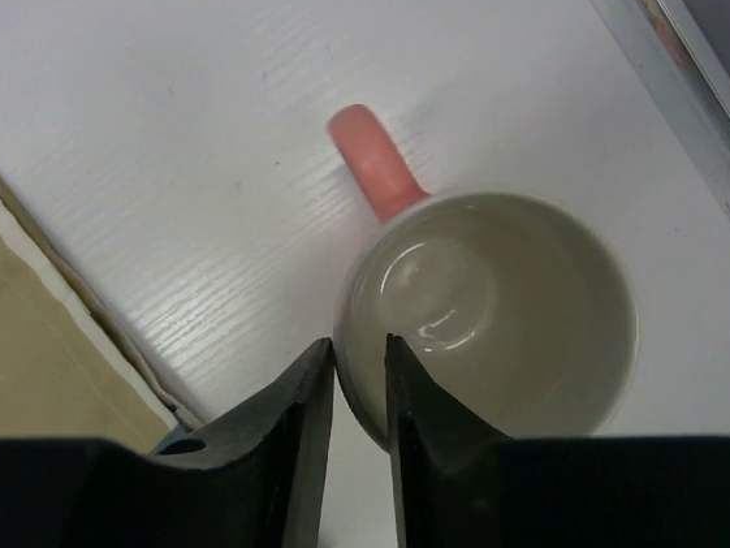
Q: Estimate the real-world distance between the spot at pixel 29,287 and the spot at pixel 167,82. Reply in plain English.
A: They're about 10.7 centimeters apart.
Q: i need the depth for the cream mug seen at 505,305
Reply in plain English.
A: 18.2 centimeters.
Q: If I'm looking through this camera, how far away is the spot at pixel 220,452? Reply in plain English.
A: The depth is 7.0 centimeters.
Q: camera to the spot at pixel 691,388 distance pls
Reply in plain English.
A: I'd estimate 24.3 centimeters.
